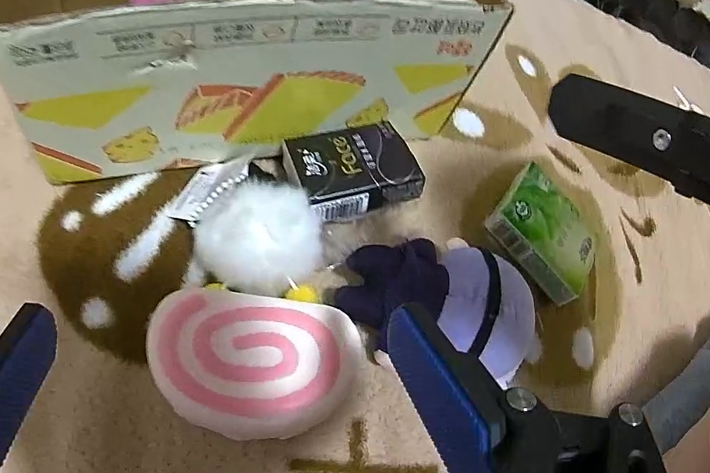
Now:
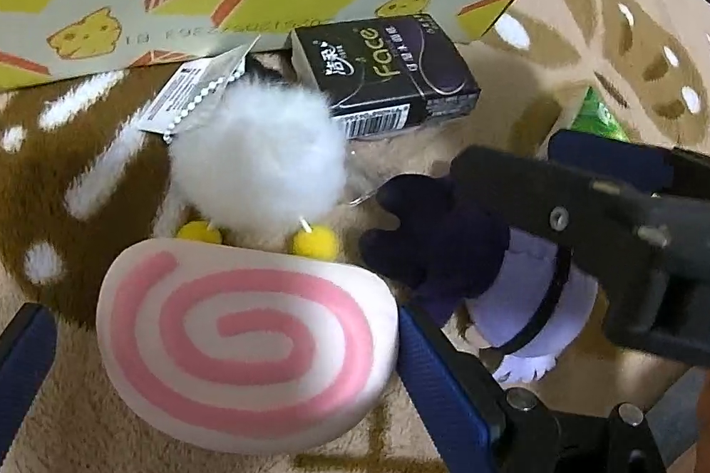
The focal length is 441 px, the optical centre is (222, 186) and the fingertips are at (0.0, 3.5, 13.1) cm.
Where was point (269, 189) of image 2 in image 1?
[266, 258]
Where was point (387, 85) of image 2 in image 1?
[352, 180]
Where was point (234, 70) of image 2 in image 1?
[240, 173]
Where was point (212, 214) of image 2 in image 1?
[224, 278]
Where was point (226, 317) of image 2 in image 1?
[239, 337]
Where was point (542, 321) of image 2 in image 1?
[481, 348]
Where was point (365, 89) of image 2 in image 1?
[335, 184]
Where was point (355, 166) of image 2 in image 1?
[329, 241]
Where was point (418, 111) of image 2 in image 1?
[376, 198]
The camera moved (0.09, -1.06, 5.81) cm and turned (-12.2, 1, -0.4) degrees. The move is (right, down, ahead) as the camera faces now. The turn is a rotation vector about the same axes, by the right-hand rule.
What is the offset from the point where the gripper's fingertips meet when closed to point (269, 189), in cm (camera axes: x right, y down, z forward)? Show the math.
In image 1: (266, 258)
Lens distortion: small
With the camera's turn undone = (266, 258) rotated by (12.2, -1, 0.4) degrees = (258, 164)
Disparity in y = 164 - 189 = -25 px
Pixels from centre = 164 - 186 = -22 px
Depth = (focal length * move down - pixels from centre * move ahead) / disparity = (441 * (-1.06) - (-22) * 5.81) / (-25) = (-467.46 - (-127.82)) / (-25) = -339.64 / (-25) = 13.6 cm
Right of the camera = (x - centre x) * depth / focal length = (269 - 222) * 13.6 / 441 = 1.4 cm
Down from the camera = (y - centre y) * depth / focal length = (189 - 186) * 13.6 / 441 = 0.1 cm
From the fingertips = (right, down, depth) - fingertips = (1.4, 0.1, 13.6) - (0.0, 3.5, 13.1) = (1.4, -3.4, 0.5) cm
Would the fingertips close on that exact spot? no
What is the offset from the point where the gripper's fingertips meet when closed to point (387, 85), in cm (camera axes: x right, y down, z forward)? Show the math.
In image 1: (352, 180)
Lens distortion: too large to triangulate
Depth ~ 14.5 cm
Right of the camera ~ 5.8 cm
Down from the camera ~ -3.6 cm
From the fingertips = (right, down, depth) - fingertips = (5.8, -3.6, 14.5) - (0.0, 3.5, 13.1) = (5.8, -7.1, 1.4) cm
Would the fingertips close on that exact spot? no
